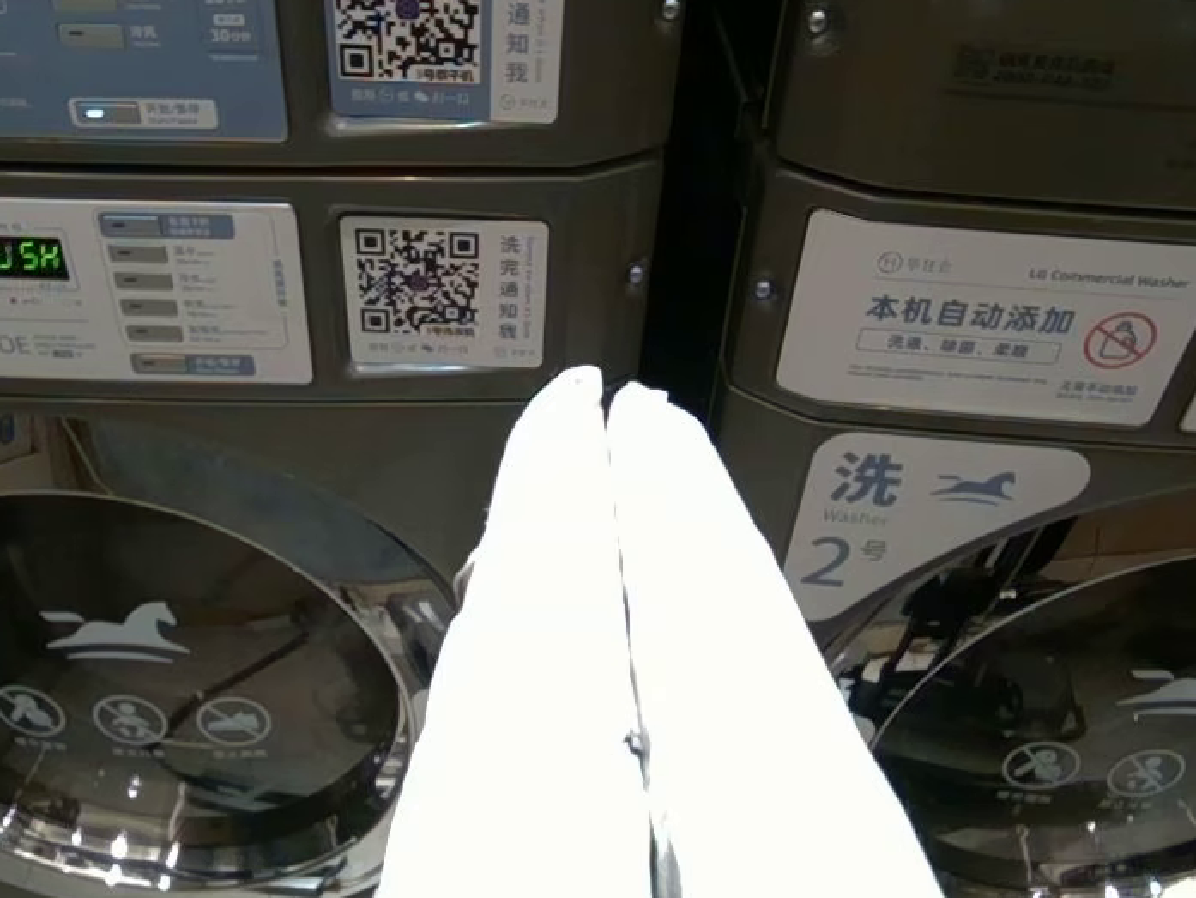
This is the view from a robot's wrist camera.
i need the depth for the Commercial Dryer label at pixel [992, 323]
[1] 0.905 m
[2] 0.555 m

[2]

